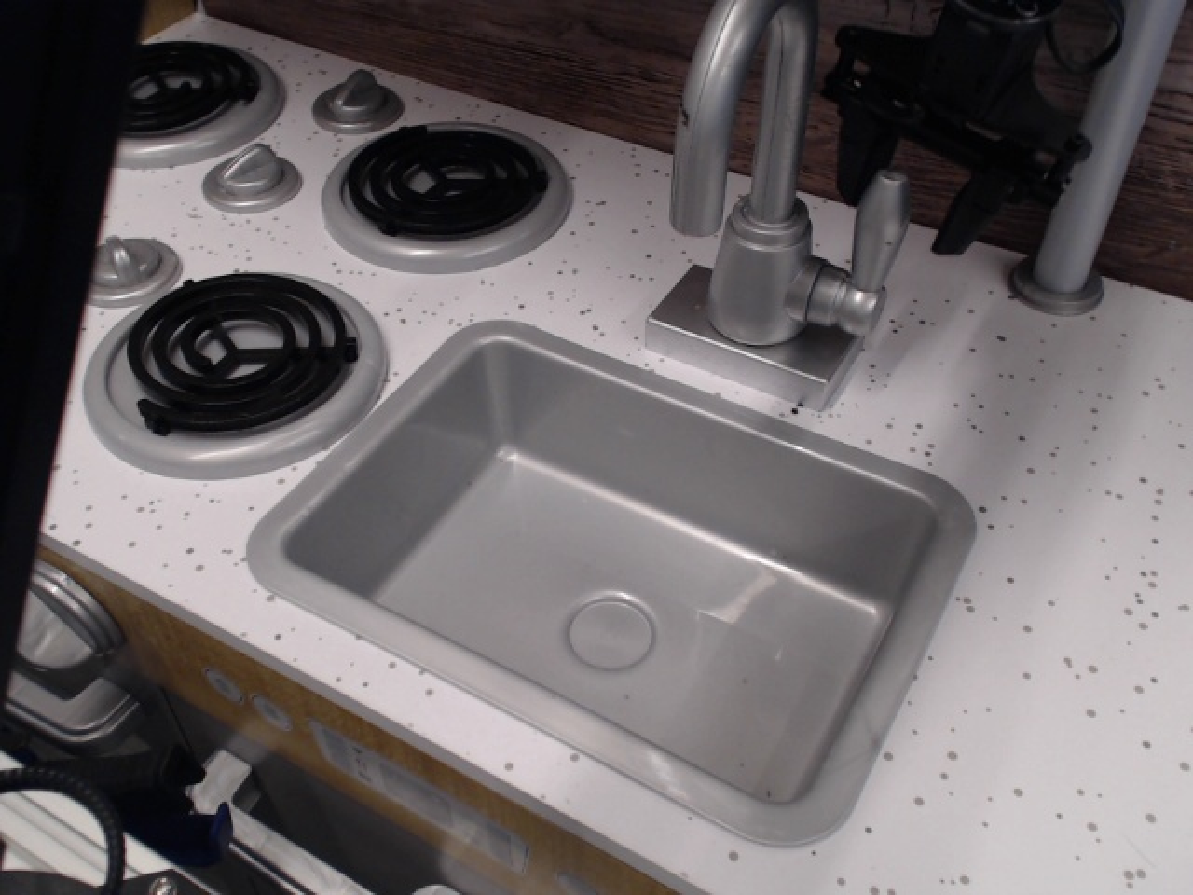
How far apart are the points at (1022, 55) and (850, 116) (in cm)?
6.5
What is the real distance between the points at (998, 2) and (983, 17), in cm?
0.7
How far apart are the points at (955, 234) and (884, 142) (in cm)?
4.8
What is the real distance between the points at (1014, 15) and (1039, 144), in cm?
5.3
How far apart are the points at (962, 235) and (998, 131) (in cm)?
5.0
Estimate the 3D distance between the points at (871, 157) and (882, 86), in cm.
3.2
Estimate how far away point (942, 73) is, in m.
0.41
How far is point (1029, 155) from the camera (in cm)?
41.8
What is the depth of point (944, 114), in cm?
41.4
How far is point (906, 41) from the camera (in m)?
0.43
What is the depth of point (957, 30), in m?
0.39
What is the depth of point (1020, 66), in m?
0.41
